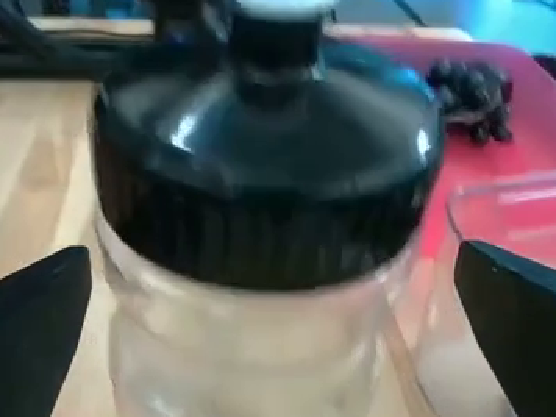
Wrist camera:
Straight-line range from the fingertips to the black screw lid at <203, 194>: 39mm.
